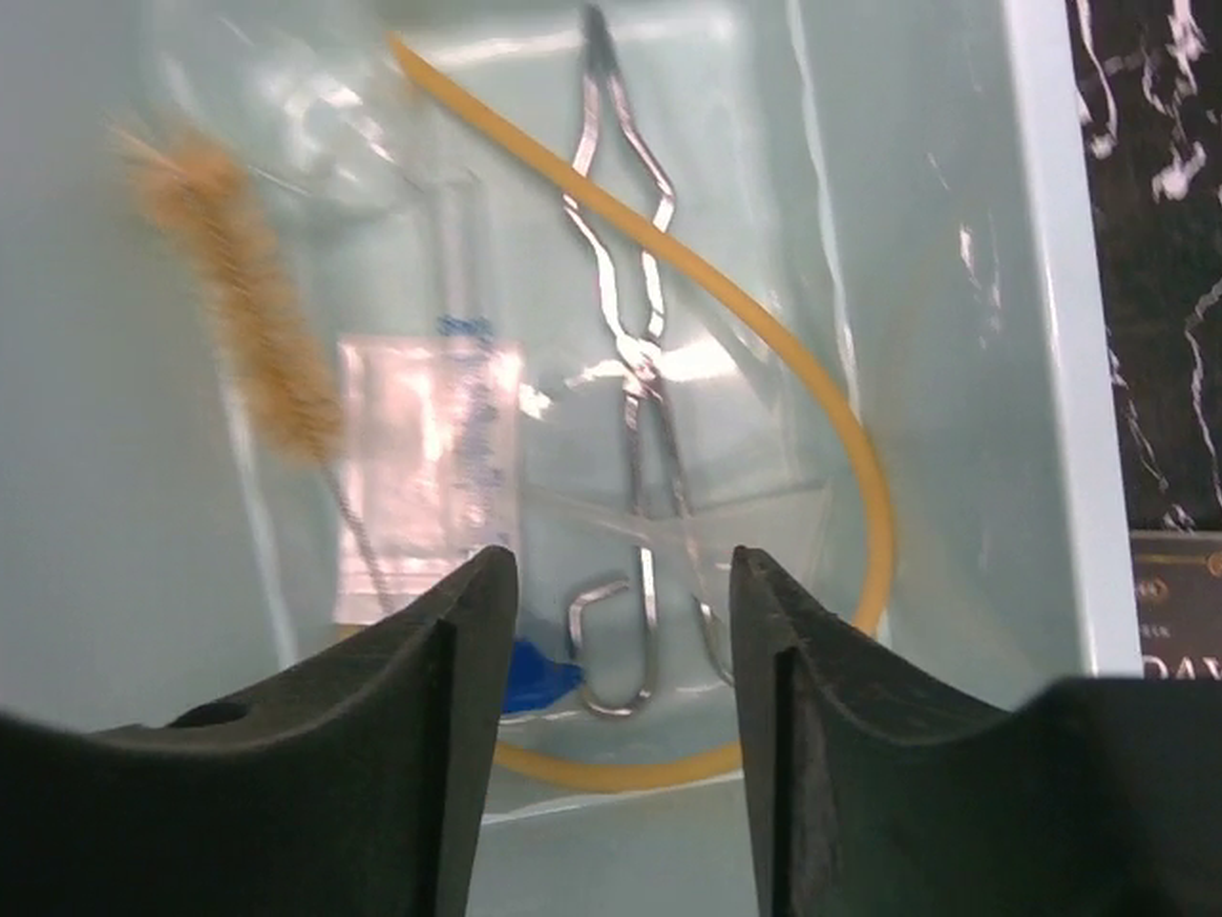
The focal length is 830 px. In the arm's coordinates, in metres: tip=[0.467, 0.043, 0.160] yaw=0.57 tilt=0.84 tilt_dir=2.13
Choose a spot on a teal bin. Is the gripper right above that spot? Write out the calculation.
Teal bin: pixel (111, 553)
Spot straight below the gripper: (627, 503)
Offset right in the picture ≈ -0.110 m
Offset up in the picture ≈ -0.001 m
Picture right, in the arm's axes = (cos(yaw), sin(yaw)) = (cos(0.57), sin(0.57)) = (0.842, 0.540)
Picture up, in the arm's axes = (-sin(yaw), cos(yaw)) = (-0.540, 0.842)
Move = offset right × picture right + offset up × picture up = -0.110 × (0.842, 0.540) + (-0.001) × (-0.540, 0.842) = (-0.092, -0.060) m
Target = tip + move = (0.467, 0.043) + (-0.092, -0.060) = (0.375, -0.017) m
Length of the move = √((-0.092)² + (-0.060)²) = 0.110 m
Lined up (within 0.02 m)? 0.110 ≥ 0.02, so no
